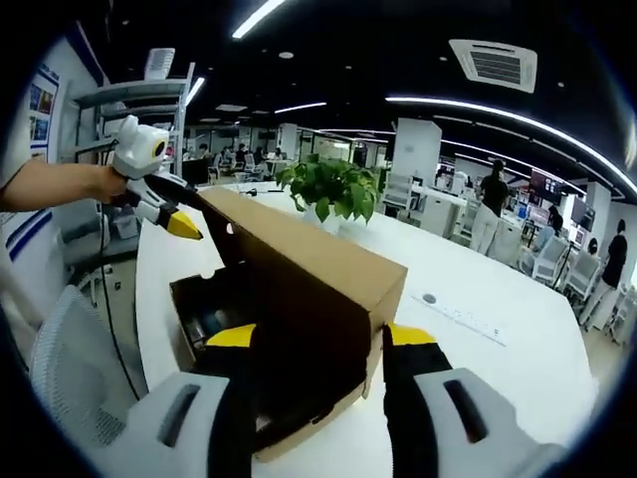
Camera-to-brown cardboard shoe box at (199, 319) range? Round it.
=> 0.3 m.
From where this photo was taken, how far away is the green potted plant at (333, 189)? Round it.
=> 0.7 m.
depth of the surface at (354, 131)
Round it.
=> 5.6 m.
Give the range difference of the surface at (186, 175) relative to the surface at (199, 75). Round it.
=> -0.6 m.
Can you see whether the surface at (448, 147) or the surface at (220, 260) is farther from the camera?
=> The surface at (448, 147).
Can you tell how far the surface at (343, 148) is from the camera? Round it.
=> 5.6 m.
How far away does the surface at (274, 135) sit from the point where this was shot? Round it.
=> 6.1 m.
